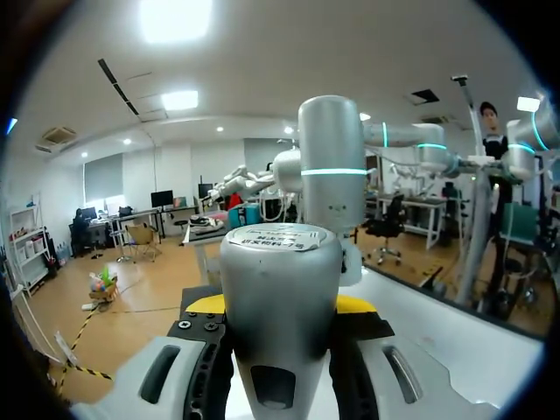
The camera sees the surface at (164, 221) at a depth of 4037 millimeters.
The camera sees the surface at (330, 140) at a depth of 219 millimeters.
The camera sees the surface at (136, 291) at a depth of 1637 millimeters.
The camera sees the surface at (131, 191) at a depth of 3553 millimeters.
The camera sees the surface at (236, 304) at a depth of 66 millimeters.
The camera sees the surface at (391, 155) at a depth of 4452 millimeters.
